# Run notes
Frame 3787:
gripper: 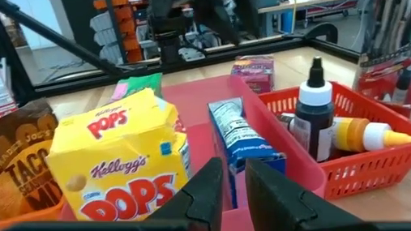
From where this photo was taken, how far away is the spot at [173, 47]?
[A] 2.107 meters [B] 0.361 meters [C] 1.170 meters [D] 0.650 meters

[D]

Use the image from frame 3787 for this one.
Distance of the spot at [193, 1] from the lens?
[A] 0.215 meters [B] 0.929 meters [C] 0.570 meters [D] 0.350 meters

[D]

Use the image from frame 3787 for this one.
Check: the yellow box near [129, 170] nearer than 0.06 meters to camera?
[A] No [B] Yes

[A]

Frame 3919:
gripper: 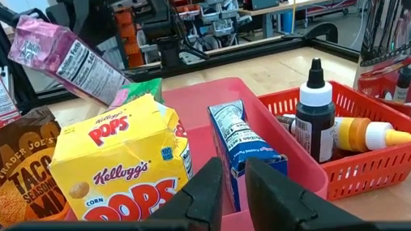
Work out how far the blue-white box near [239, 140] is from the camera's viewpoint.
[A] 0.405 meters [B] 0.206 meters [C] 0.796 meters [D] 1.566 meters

[B]

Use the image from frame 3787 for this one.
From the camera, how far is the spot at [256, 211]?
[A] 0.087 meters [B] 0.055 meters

[A]

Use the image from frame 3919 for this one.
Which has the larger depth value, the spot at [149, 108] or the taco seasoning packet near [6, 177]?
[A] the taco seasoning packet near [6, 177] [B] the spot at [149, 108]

[A]

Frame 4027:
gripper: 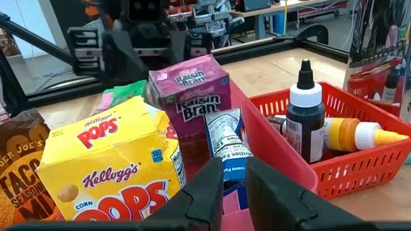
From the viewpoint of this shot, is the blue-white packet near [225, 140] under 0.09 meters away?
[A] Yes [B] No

[B]

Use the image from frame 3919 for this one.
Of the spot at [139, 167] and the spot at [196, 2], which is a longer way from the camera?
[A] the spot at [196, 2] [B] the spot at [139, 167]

[A]

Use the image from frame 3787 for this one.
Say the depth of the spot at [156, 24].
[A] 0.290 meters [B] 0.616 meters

[B]

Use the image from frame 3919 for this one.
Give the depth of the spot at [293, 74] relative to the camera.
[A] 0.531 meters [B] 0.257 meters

[A]

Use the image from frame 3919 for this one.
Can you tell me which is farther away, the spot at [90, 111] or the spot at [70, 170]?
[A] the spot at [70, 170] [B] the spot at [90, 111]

[B]

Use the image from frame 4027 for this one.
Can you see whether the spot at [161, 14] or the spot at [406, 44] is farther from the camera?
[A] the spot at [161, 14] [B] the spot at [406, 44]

[A]

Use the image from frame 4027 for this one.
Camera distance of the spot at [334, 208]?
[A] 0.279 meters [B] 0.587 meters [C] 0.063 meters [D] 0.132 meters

[C]

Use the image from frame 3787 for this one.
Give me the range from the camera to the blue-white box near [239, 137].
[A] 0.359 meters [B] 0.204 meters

[B]

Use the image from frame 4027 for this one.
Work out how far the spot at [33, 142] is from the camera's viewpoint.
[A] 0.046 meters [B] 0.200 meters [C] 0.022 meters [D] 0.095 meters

[B]

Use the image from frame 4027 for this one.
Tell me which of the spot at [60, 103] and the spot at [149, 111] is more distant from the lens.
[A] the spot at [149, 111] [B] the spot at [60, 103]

[B]

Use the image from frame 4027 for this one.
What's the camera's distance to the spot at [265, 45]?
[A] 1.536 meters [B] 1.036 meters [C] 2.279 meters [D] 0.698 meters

[D]

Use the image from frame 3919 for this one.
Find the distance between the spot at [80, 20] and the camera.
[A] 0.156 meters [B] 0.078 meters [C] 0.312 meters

[C]

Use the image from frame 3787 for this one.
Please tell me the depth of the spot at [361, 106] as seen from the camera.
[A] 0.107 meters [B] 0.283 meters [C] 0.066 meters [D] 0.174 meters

[B]

